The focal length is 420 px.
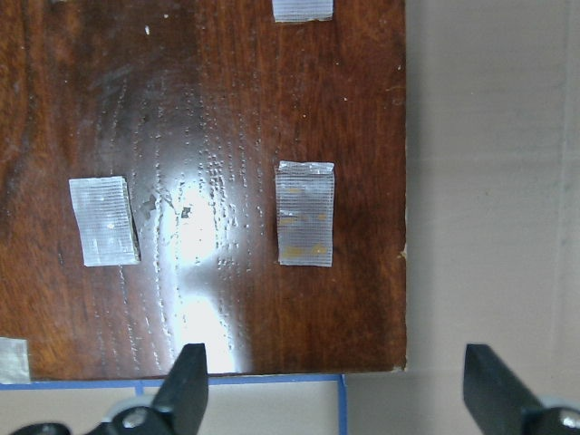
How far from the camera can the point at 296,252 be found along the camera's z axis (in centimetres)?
24.5

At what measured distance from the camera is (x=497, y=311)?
1.508 ft

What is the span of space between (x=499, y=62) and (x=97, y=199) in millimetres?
387

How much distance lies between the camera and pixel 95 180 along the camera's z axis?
23.8cm

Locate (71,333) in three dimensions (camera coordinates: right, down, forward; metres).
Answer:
(-0.136, 0.071, 0.258)

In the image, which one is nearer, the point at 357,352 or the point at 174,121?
the point at 174,121

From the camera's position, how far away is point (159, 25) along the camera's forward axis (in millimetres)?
226

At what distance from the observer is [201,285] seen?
0.251 meters

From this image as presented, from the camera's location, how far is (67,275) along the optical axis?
0.251 m

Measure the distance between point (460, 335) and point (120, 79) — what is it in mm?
420

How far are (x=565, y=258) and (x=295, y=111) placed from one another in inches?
14.87

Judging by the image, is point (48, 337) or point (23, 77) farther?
point (48, 337)

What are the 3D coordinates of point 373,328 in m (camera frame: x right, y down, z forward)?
(0.049, 0.066, 0.253)

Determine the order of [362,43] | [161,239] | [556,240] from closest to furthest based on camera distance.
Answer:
[362,43], [161,239], [556,240]

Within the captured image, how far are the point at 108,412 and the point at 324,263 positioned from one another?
15.52 inches

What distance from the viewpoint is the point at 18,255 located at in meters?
0.250

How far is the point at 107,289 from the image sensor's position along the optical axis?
25.2cm

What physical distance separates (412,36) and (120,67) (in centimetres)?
29.7

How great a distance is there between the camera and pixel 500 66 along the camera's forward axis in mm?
413

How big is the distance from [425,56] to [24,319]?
402 mm

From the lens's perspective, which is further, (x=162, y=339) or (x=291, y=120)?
(x=162, y=339)

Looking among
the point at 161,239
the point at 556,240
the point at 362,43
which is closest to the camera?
the point at 362,43

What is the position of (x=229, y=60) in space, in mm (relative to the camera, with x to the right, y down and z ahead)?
(-34, -86, 228)
